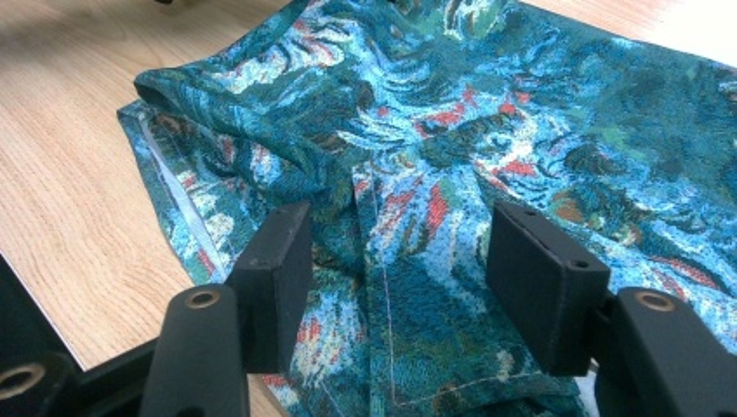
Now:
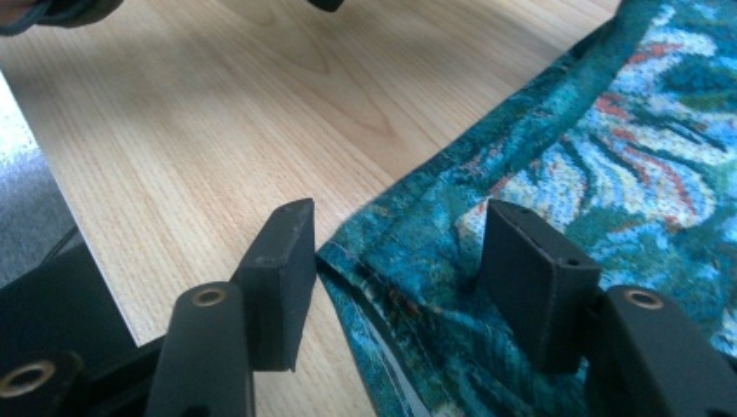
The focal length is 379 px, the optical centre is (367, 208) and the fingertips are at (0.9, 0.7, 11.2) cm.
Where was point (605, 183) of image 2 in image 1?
[295, 60]
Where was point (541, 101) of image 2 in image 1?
[263, 22]
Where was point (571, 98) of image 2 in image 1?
[278, 21]
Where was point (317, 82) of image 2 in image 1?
[116, 46]
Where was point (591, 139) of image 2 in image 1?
[292, 42]
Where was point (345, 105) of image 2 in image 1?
[133, 55]
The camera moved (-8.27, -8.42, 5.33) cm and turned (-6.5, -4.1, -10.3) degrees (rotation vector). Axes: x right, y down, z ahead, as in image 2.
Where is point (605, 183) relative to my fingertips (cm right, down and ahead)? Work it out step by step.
Match in image 1: (295, 60)
Lens distortion: small
Without the rotation = (295, 60) rotated by (6.5, 4.1, 10.3) degrees = (352, 1)
Shift in x = 352 − 605 = -253 px
Pixels from centre = 352 − 367 = -15 px
Depth = (focal length × move right − pixels from centre × move ahead) ÷ shift = (379 × (-8.27) − (-15) × 5.33) ÷ (-253) = (-3134.33 − (-79.95)) ÷ (-253) = -3054.38 ÷ (-253) = 12.1 cm
Right of the camera = (x − centre x) × depth ÷ focal length = (605 − 367) × 12.1 ÷ 379 = 7.6 cm
Down from the camera = (y − centre y) × depth ÷ focal length = (183 − 208) × 12.1 ÷ 379 = -0.8 cm
Offset = (right, down, depth) − fingertips = (7.6, -0.8, 12.1) − (0.9, 0.7, 11.2) = (6.7, -1.5, 0.9) cm
Is that point where the fingertips would close? no
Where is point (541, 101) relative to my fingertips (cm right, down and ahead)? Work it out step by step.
Match in image 1: (263, 22)
Lens distortion: small
Without the rotation = (263, 22) rotated by (6.5, 4.1, 10.3) degrees = (326, -46)
Shift in x = 326 − 541 = -215 px
Pixels from centre = 326 − 367 = -41 px
Depth = (focal length × move right − pixels from centre × move ahead) ÷ shift = (379 × (-8.27) − (-41) × 5.33) ÷ (-215) = (-3134.33 − (-218.53)) ÷ (-215) = -2915.8 ÷ (-215) = 13.6 cm
Right of the camera = (x − centre x) × depth ÷ focal length = (541 − 367) × 13.6 ÷ 379 = 6.2 cm
Down from the camera = (y − centre y) × depth ÷ focal length = (101 − 208) × 13.6 ÷ 379 = -3.8 cm
Offset = (right, down, depth) − fingertips = (6.2, -3.8, 13.6) − (0.9, 0.7, 11.2) = (5.3, -4.5, 2.4) cm
Is that point where the fingertips would close? no
